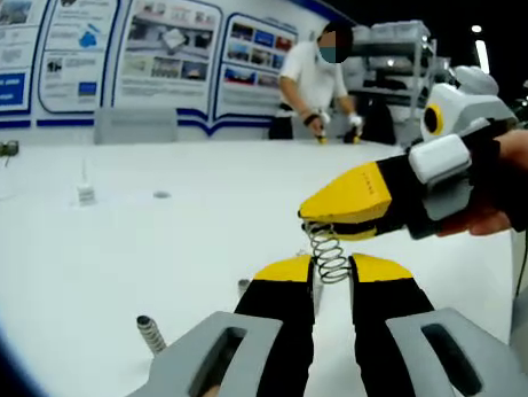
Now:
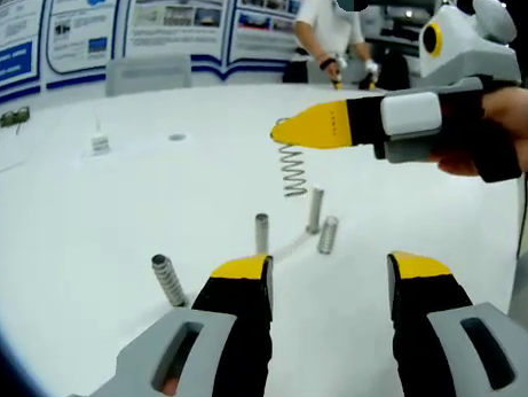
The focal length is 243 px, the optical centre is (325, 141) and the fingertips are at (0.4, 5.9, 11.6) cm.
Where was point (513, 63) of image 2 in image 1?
[504, 106]
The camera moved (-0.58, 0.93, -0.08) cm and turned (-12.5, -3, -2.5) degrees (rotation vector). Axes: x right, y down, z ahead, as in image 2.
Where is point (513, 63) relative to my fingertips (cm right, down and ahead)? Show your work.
In image 1: (504, 106)
Lens distortion: too large to triangulate
Depth ≈ 13.0 cm
Right of the camera ≈ 13.6 cm
Down from the camera ≈ -5.6 cm
From the fingertips = (right, down, depth) - fingertips = (13.6, -5.6, 13.0) - (0.4, 5.9, 11.6) = (13.2, -11.5, 1.4) cm
Is that point where the fingertips would close? no
